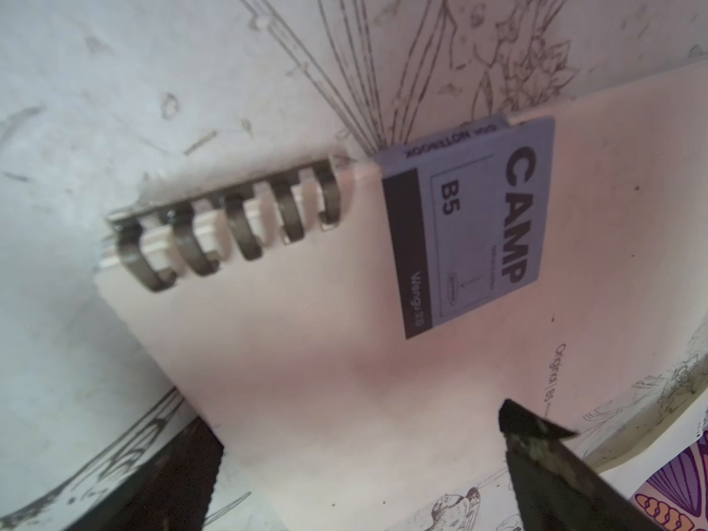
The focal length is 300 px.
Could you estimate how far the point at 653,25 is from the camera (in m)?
0.09

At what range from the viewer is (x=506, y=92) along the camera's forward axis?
81 mm

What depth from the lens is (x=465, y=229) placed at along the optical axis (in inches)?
3.44

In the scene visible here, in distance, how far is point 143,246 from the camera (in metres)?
0.06

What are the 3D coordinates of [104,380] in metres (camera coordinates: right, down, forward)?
(-0.065, 0.028, 0.080)

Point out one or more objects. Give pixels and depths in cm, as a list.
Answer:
- CAMP notebook [356,345]: 9.4 cm

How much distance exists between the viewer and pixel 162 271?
65 millimetres

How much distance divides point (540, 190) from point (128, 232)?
0.362 ft

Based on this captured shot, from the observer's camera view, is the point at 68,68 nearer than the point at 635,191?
Yes

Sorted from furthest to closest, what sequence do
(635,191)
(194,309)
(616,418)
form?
(616,418), (635,191), (194,309)

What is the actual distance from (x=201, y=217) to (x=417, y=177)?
51mm

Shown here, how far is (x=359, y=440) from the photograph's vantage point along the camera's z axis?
11.8 cm

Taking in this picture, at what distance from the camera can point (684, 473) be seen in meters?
0.39

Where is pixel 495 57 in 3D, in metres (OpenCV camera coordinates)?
(0.037, -0.050, 0.075)

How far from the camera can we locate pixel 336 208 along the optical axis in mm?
70

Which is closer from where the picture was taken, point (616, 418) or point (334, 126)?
point (334, 126)

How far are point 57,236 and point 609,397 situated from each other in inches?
11.31

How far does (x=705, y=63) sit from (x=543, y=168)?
0.234 ft
